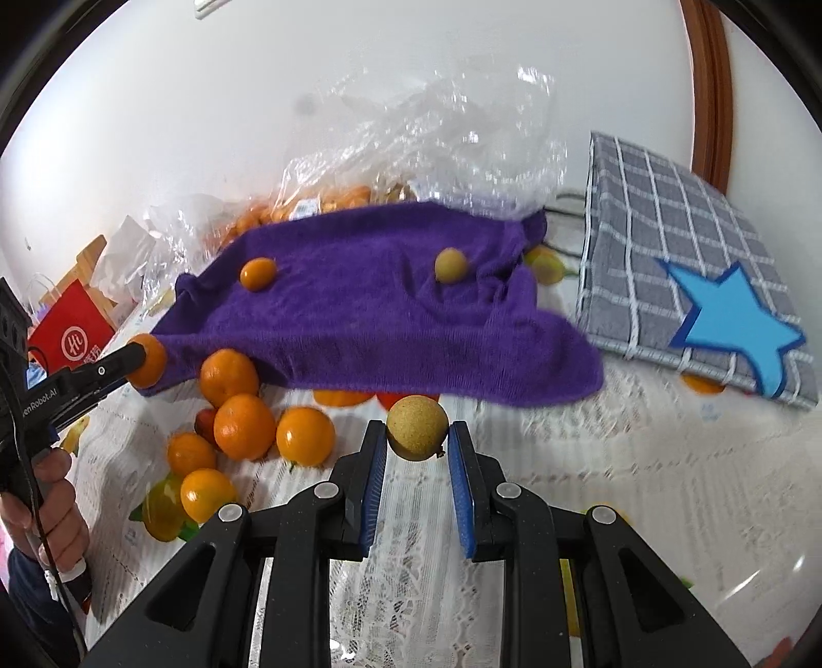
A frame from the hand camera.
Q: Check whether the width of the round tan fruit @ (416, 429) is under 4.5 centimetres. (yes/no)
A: Yes.
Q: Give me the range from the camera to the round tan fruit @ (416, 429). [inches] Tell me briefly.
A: Relative to the camera, the round tan fruit @ (416, 429) sits at a depth of 5 inches.
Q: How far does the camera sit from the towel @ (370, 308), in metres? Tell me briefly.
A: The camera is separated from the towel @ (370, 308) by 0.24 metres.
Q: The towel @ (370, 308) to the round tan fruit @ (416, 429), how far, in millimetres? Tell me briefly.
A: Measured point to point, the towel @ (370, 308) and the round tan fruit @ (416, 429) are 147 millimetres apart.
